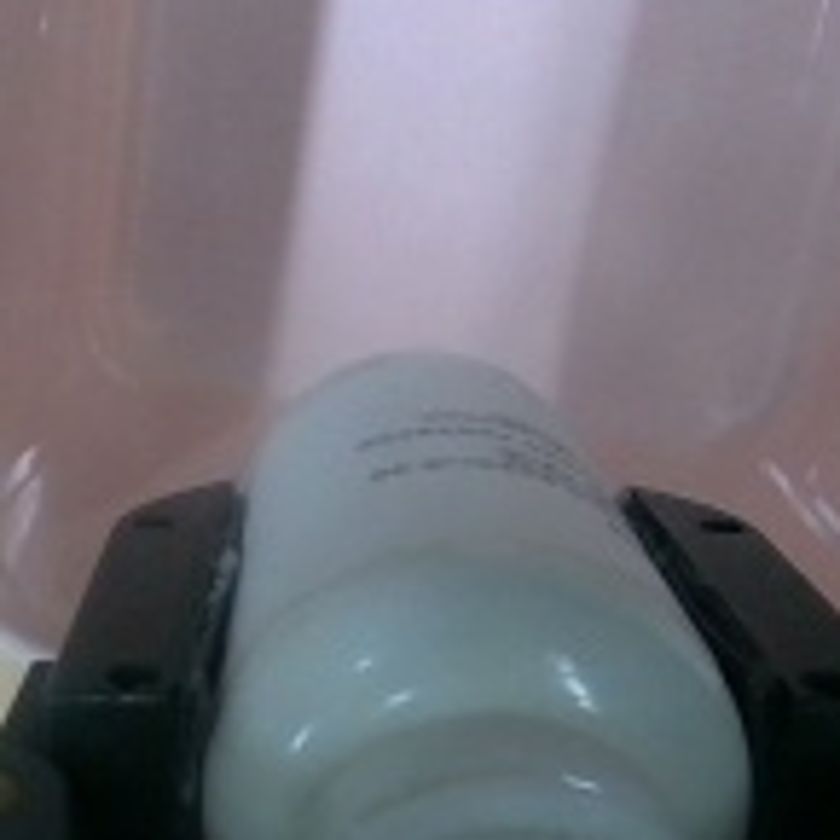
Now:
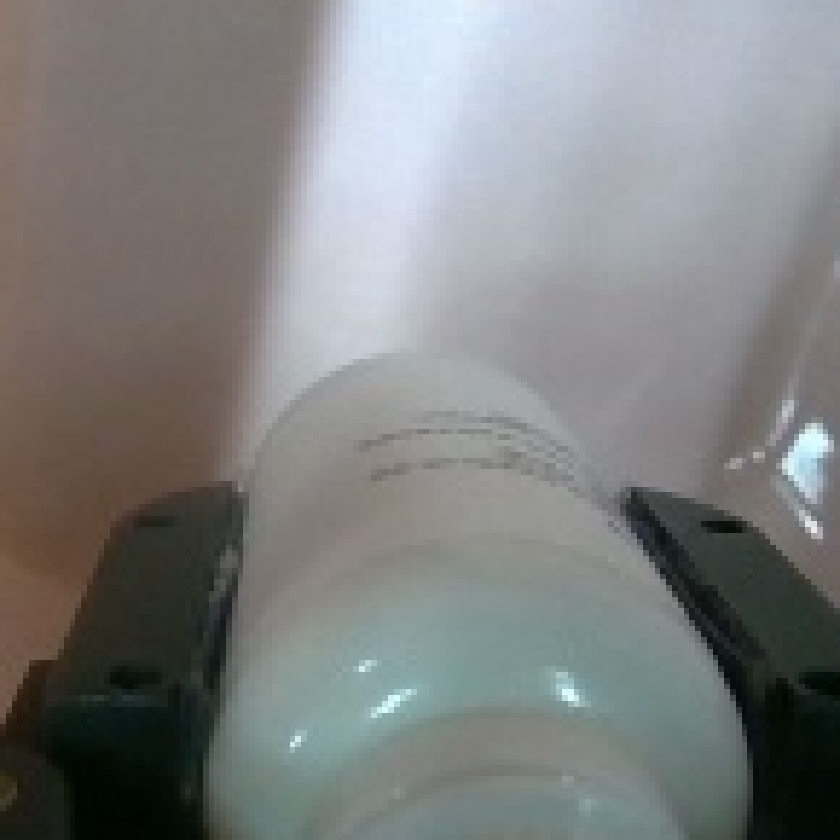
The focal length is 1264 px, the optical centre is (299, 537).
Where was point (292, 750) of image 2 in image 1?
moved
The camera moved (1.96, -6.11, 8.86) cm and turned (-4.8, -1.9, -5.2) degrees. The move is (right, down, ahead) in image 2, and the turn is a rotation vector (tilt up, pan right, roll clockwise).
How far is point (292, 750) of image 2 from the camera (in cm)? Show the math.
Match in image 1: it moved, so can't triangulate
Depth ≈ 7.3 cm
